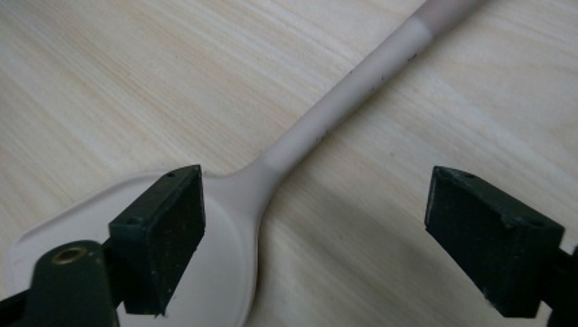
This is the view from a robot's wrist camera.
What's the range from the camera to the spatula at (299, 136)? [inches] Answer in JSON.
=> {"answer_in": 5.5}
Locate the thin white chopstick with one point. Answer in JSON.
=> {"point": null}
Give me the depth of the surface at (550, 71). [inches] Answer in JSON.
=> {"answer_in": 4.8}
